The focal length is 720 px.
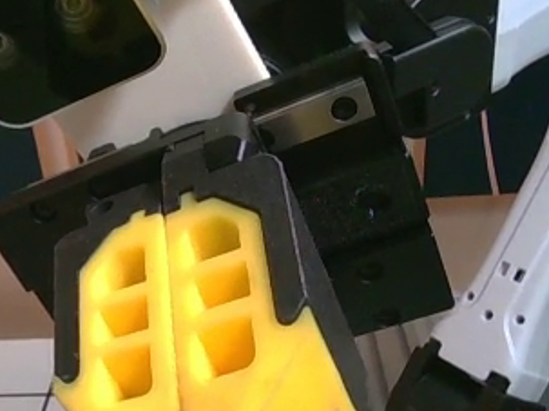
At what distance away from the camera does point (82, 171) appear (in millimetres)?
168

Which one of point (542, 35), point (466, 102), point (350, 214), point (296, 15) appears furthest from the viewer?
point (542, 35)

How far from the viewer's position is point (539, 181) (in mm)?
451

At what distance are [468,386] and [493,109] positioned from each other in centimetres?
35.5

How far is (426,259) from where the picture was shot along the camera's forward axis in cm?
18.3

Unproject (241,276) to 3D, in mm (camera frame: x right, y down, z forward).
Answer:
(-6, 13, 132)

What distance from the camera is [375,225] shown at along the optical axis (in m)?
0.180

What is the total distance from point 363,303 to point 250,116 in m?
0.056

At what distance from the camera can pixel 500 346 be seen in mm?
441

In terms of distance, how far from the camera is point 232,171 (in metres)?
0.147

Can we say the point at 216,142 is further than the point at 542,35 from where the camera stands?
No

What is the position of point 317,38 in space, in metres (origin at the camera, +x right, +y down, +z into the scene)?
(0.014, -0.055, 0.247)

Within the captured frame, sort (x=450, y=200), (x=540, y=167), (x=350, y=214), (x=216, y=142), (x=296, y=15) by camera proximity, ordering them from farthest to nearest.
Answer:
1. (x=450, y=200)
2. (x=540, y=167)
3. (x=296, y=15)
4. (x=350, y=214)
5. (x=216, y=142)

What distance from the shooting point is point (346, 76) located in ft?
0.563

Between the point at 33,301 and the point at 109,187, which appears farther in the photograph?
the point at 33,301

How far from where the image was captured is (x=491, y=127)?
736 mm

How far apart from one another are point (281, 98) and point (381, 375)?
0.551 meters

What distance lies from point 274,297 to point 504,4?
22.7cm

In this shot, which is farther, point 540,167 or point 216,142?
point 540,167

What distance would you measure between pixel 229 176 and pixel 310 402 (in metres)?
0.050

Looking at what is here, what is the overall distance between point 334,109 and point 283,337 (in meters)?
0.071

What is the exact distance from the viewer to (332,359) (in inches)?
4.82

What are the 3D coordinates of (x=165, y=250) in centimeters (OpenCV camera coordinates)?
(-2.1, 0.9, 13.9)
